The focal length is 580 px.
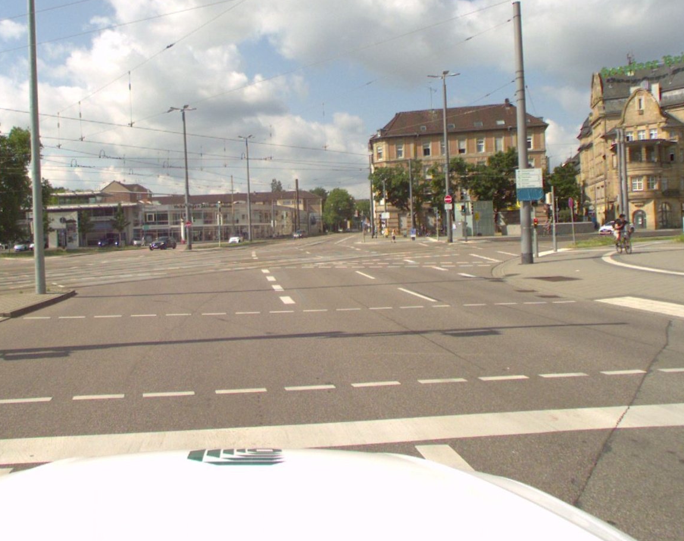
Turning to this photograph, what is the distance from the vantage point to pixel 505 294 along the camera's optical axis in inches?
608

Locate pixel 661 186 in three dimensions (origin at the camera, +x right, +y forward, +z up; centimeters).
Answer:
(4244, 8916, 1174)

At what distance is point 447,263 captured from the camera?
2648cm

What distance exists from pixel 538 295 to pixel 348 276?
6767 millimetres

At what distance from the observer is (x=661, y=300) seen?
13.5 metres

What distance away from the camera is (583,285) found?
1669 cm

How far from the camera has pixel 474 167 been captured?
8358 cm

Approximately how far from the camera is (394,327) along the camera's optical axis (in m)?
9.98

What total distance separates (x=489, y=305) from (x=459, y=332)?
3.77 m

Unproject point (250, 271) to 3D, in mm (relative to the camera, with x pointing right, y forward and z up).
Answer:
(-3684, 22214, -47)

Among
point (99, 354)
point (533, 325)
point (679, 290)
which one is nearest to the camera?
point (99, 354)

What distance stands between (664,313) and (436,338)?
17.1ft

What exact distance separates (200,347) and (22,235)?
7662 centimetres

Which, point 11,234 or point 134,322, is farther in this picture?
point 11,234

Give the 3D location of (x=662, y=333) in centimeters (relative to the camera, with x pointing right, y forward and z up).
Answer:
(452, 968, -87)

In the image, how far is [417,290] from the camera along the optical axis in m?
16.1

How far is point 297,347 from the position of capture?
8.08 meters

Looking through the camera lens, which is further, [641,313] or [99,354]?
[641,313]

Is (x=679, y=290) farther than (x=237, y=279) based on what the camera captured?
No

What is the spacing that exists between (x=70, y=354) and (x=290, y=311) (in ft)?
16.9

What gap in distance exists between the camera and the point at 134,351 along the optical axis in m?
7.44

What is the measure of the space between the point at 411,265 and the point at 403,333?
16382mm

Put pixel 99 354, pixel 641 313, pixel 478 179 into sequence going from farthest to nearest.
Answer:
1. pixel 478 179
2. pixel 641 313
3. pixel 99 354
